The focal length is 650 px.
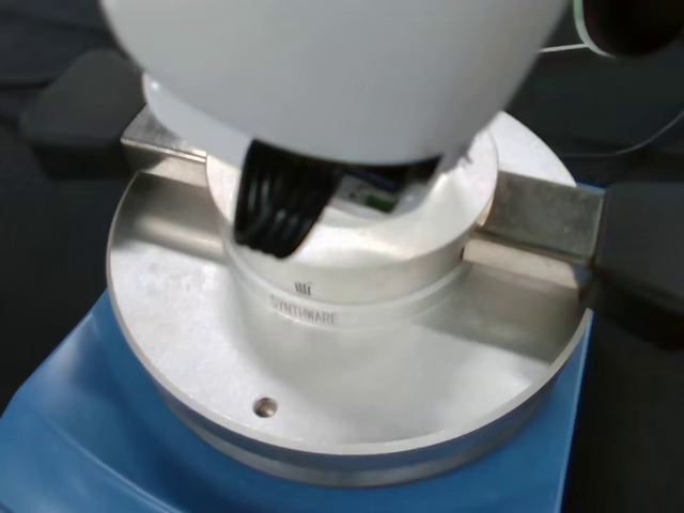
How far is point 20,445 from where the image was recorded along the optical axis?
18.6cm

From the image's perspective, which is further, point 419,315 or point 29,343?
point 29,343

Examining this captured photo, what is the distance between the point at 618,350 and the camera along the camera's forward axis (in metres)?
0.27

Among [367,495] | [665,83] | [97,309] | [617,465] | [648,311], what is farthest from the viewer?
[665,83]

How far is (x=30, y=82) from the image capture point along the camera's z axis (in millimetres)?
385

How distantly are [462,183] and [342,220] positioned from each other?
0.03 meters

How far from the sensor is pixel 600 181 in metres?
0.33

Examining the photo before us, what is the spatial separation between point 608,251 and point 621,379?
0.13 m

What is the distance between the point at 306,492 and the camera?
0.589ft

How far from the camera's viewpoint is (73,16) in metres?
0.43

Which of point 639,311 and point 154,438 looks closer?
point 639,311

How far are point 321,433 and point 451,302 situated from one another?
0.164 feet

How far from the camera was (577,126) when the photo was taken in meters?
0.36

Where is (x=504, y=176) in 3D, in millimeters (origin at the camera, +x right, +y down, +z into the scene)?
(43, -21, 174)

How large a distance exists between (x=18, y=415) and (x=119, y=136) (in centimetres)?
8.6

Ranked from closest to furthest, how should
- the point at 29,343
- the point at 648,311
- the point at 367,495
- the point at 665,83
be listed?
the point at 648,311 → the point at 367,495 → the point at 29,343 → the point at 665,83

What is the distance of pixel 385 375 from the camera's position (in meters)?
0.16

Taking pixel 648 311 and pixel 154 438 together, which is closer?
pixel 648 311

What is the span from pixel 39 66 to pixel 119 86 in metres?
0.24

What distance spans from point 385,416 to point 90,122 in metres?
0.12

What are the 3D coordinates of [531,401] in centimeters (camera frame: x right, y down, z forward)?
(4.8, 3.7, 16.7)

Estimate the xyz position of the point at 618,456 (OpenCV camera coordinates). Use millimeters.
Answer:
(101, 74, 243)

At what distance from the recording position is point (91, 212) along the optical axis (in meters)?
0.32
